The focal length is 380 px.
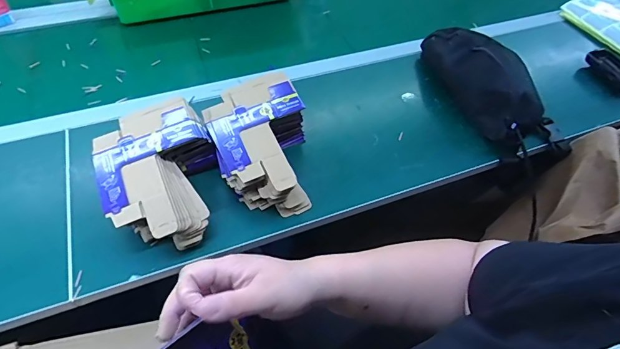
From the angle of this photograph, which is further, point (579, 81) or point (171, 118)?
point (579, 81)

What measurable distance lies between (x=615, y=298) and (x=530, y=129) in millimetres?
468

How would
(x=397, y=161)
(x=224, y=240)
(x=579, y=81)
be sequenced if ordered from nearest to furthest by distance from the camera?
(x=224, y=240) → (x=397, y=161) → (x=579, y=81)

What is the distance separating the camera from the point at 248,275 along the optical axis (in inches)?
12.67

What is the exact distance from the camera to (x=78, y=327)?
485 millimetres

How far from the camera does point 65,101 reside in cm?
66.7

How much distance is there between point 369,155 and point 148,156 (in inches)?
12.58

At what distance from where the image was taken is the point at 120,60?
0.745 m

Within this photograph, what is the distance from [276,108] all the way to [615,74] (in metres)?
0.670

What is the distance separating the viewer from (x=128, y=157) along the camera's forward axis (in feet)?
1.663

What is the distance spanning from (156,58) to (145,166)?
35.1 centimetres

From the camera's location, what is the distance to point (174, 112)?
1.801ft

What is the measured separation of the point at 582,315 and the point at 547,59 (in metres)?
0.736

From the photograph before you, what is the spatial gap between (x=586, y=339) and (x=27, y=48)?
3.244 ft

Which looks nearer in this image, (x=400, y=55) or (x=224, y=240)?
(x=224, y=240)

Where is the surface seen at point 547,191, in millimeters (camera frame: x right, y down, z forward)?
(390, 28, 633)

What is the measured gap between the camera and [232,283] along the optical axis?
32.4 cm

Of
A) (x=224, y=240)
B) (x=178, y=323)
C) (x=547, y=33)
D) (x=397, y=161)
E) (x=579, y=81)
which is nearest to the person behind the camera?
(x=178, y=323)

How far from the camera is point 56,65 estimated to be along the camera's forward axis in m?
0.729

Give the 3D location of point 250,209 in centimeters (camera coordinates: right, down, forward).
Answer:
(-8.3, 4.8, 53.8)

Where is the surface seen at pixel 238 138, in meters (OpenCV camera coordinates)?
(-0.101, -0.052, 0.543)

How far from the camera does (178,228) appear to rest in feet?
1.508

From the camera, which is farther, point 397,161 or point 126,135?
point 397,161
